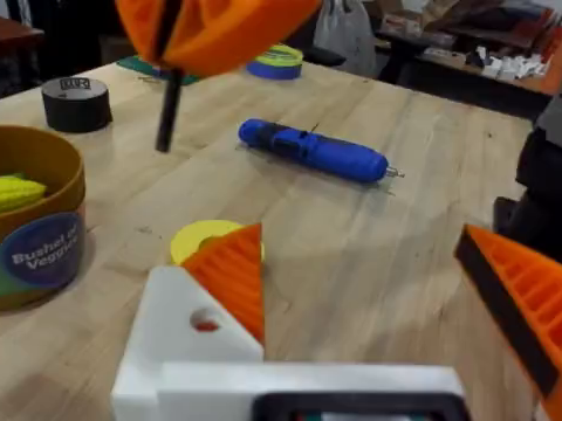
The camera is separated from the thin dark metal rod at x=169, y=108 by 4.8 inches.
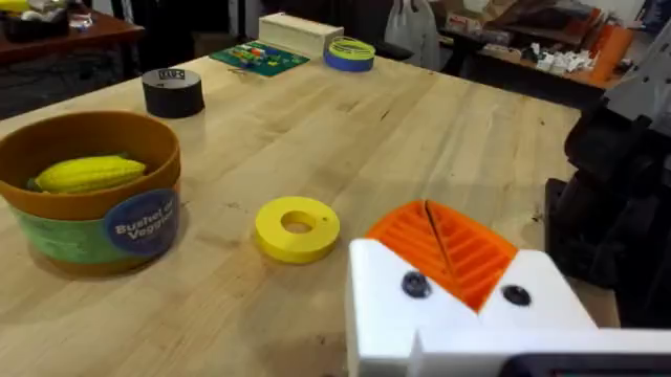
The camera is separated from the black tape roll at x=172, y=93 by 22.1 inches.
